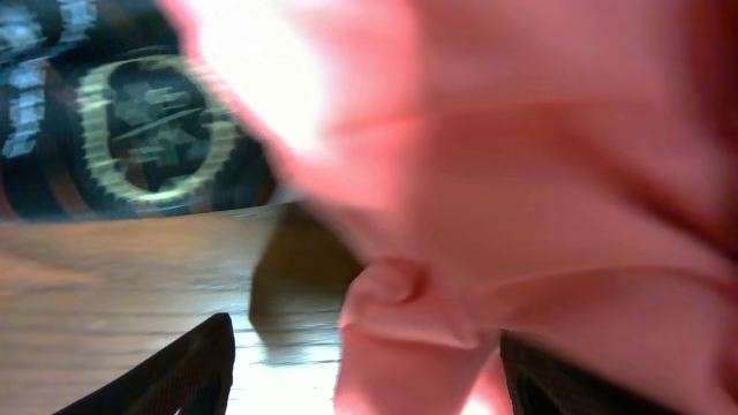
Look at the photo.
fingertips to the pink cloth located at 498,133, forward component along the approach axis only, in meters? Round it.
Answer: Looking down the gripper's axis, the fingertips are behind the pink cloth located at 498,133 by 0.03 meters.
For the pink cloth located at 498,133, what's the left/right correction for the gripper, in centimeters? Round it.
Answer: The arm's lateral step to align the jaws with the pink cloth located at 498,133 is 4 centimeters right.
